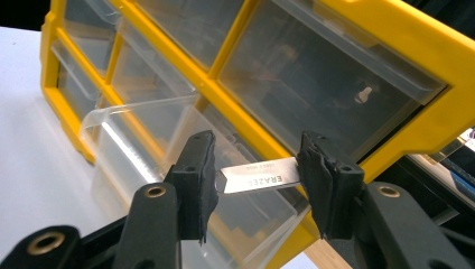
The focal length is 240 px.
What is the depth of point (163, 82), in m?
0.223
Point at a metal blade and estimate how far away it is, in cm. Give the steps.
Location: (266, 175)
Endpoints: (216, 183), (297, 171)
Span in the image = √((297 − 216)² + (183 − 171)²) = 82 px
Physical span ≈ 3.1 cm
Depth = focal length × physical span ÷ span in the image = 240 × 3.1 ÷ 82 = 9.1 cm
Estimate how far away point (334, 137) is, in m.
0.147
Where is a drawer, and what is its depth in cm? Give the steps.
Location: (315, 79)
Endpoints: (242, 38), (390, 131)
Span in the image = √((390 − 242)² + (131 − 38)²) = 175 px
Physical span ≈ 10.9 cm
Depth = focal length × physical span ÷ span in the image = 240 × 10.9 ÷ 175 = 14.9 cm
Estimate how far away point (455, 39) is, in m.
0.100
